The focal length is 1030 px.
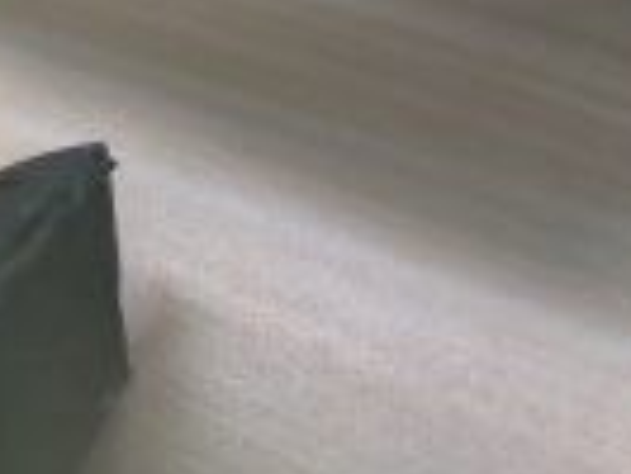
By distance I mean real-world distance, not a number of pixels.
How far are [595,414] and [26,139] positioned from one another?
0.225ft

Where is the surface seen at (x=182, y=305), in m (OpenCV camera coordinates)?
(-0.013, 0.007, 0.109)

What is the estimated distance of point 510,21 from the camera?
119 mm

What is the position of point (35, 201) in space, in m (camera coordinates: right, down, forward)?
(-0.021, -0.003, 0.082)

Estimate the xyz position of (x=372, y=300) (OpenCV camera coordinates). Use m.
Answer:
(0.006, 0.006, 0.107)

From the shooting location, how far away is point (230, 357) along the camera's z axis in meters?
0.106

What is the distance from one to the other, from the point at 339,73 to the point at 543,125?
24 mm

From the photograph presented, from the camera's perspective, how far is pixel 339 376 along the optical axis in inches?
4.11

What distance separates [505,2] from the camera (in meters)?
0.120

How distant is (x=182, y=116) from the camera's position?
11.8 cm

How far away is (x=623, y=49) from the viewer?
11.6 cm

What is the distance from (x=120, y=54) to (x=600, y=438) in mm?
69

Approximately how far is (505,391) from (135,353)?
0.123 feet

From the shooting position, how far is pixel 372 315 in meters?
0.107

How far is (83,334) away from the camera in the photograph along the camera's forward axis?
0.086m

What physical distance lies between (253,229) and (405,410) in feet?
0.083

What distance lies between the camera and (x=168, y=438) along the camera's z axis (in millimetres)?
104

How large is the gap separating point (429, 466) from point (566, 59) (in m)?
0.049
